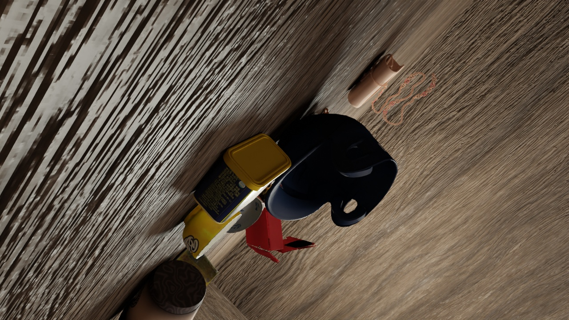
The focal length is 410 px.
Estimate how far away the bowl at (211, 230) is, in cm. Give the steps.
Endpoints: (239, 212), (194, 257)
Real size: about 12.0 cm
Size in the image = sqrt((239 - 194)^2 + (257 - 212)^2) = 64 px
Distance = focal length * real size / size in the image = 410 * 12.0 / 64 = 76.9 cm
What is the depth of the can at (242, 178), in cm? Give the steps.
Endpoints: (202, 208), (276, 143)
Real size: about 15.8 cm
Size in the image = sqrt((276 - 202)^2 + (208 - 143)^2) = 98 px
Distance = focal length * real size / size in the image = 410 * 15.8 / 98 = 66.1 cm
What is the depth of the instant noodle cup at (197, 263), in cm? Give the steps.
Endpoints: (182, 251), (214, 277)
Real size: about 11.2 cm
Size in the image = sqrt((214 - 182)^2 + (277 - 251)^2) = 41 px
Distance = focal length * real size / size in the image = 410 * 11.2 / 41 = 112.0 cm
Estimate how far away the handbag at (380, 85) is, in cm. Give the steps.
Endpoints: (434, 73), (387, 123)
Real size: about 19.3 cm
Size in the image = sqrt((434 - 387)^2 + (123 - 73)^2) = 69 px
Distance = focal length * real size / size in the image = 410 * 19.3 / 69 = 114.7 cm
